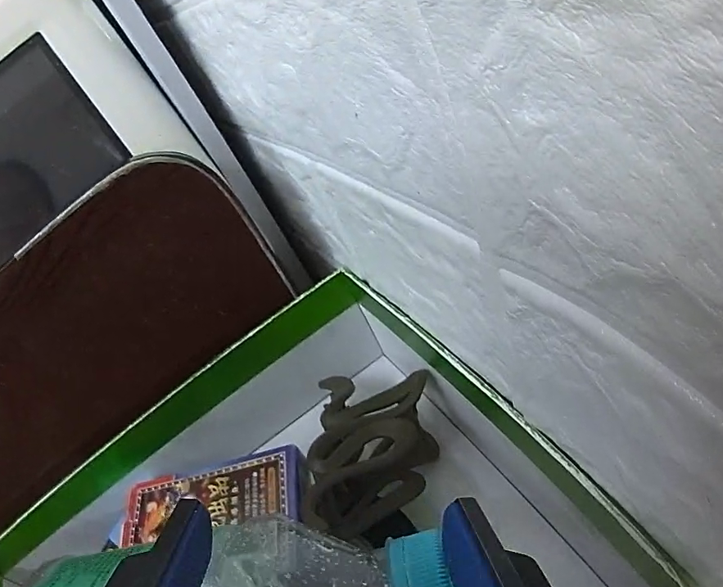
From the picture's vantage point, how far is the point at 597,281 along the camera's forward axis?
7.8cm

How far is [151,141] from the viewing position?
21.9 centimetres

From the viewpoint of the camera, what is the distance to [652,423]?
0.083 meters

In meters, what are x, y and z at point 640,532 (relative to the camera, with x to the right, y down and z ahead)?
(0.075, 0.059, 0.106)

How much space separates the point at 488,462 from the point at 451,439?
0.023 metres

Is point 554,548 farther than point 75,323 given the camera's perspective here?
No

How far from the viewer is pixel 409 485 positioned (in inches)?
7.64

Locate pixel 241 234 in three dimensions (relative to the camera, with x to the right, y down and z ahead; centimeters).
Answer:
(-5.2, -2.7, 21.5)

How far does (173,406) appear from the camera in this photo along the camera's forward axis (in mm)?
220

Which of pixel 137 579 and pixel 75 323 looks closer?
pixel 137 579

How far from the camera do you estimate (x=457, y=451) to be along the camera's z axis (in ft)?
0.711

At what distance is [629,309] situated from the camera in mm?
74

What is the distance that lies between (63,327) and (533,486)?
203 mm

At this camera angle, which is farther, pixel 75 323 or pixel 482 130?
pixel 75 323

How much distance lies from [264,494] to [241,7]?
0.563ft

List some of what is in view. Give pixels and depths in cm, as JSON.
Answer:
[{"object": "card box", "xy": [218, 490], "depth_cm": 18.8}]

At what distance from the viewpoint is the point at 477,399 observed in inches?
6.75

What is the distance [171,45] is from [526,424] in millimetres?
225
